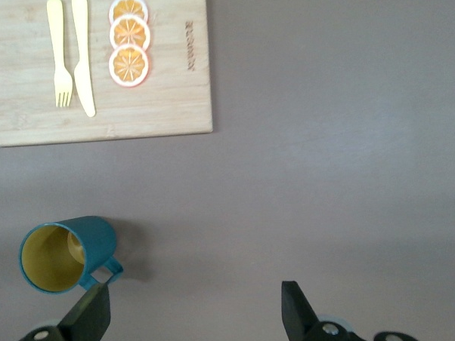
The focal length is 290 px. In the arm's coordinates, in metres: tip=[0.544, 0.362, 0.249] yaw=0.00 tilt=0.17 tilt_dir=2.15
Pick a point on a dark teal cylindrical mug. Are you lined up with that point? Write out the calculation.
Dark teal cylindrical mug: pixel (60, 254)
Going straight down, the gripper lands at: (222, 227)
Offset right in the picture ≈ -0.217 m
Offset up in the picture ≈ -0.032 m
Picture right, in the arm's axes = (cos(yaw), sin(yaw)) = (cos(0.00), sin(0.00)) = (1.000, 0.000)
Picture up, in the arm's axes = (-sin(yaw), cos(yaw)) = (0.000, 1.000)
Move = offset right * picture right + offset up * picture up = -0.217 * (1.000, 0.000) + (-0.032) * (0.000, 1.000) = (-0.217, -0.032) m
New position = tip + move = (0.544, 0.362) + (-0.217, -0.032) = (0.327, 0.330) m
Distance to move = sqrt((-0.217)^2 + (-0.032)^2) = 0.219 m
Lined up (within 0.02 m)? 0.219 >= 0.02, so no
